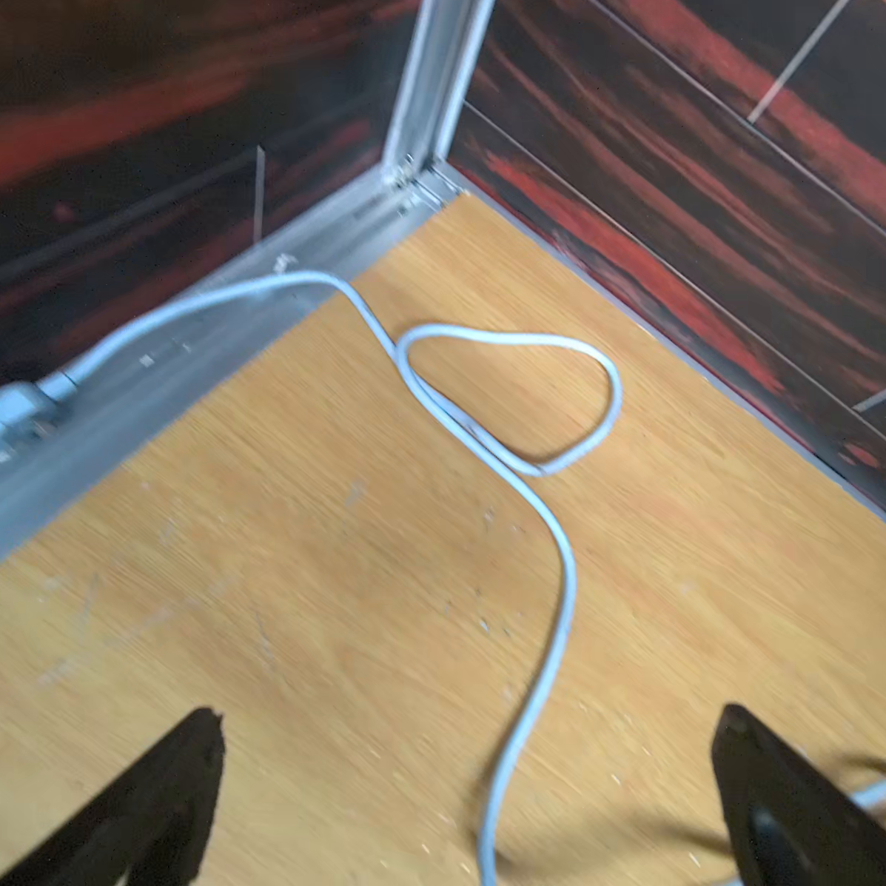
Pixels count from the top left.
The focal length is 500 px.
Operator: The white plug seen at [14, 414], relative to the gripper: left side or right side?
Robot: Left.
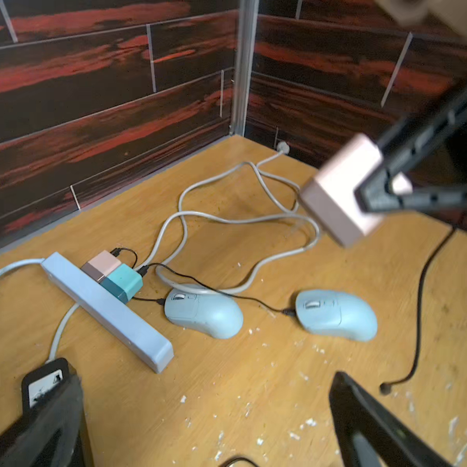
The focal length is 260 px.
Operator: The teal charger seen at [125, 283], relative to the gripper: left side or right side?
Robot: Left.
